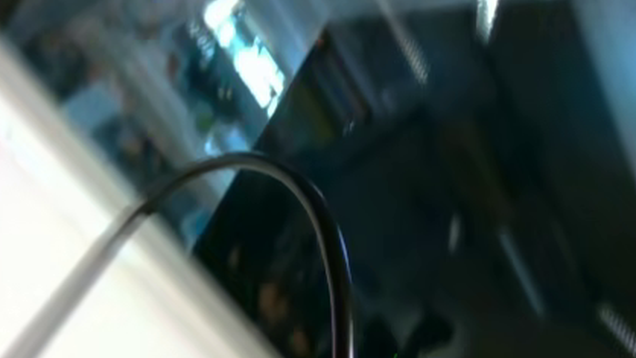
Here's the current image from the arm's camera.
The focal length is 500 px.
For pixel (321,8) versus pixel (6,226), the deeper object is pixel (321,8).
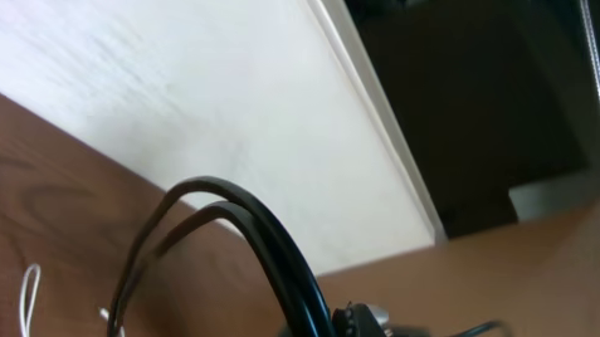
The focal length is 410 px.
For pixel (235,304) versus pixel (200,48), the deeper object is pixel (235,304).
